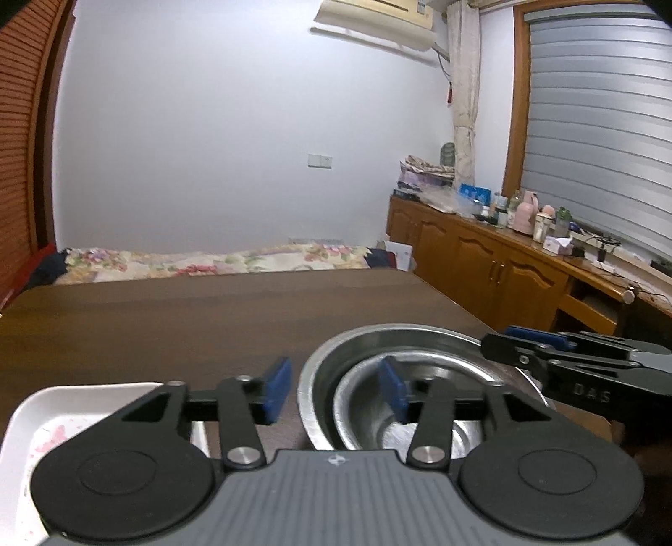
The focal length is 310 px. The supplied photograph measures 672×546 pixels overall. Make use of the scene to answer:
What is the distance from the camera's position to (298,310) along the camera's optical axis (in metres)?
0.39

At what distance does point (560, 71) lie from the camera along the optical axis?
116.2 cm

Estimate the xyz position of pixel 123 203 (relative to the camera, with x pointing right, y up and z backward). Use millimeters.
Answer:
(-1444, 594, -1657)

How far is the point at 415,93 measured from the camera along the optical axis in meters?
2.00

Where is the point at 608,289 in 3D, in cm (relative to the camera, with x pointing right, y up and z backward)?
(98.9, 1.6, -84.3)

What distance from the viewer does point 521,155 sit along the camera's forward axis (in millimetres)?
1599

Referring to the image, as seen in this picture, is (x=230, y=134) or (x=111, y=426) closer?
(x=111, y=426)

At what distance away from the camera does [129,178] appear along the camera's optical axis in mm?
1606

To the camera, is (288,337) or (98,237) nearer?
(288,337)

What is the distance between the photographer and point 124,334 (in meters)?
0.28

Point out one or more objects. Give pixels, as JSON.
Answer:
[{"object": "white floral plate", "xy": [38, 424]}, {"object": "larger bowl", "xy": [332, 370]}, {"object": "smaller bowl", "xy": [361, 405]}]

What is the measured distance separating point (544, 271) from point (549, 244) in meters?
0.16

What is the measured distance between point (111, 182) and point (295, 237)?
1.39 meters

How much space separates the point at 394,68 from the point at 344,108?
54.1 cm

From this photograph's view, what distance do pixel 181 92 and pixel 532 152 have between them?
2243mm

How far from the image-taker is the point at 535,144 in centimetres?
150.3

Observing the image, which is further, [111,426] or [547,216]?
[547,216]

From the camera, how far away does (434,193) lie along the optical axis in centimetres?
193.2
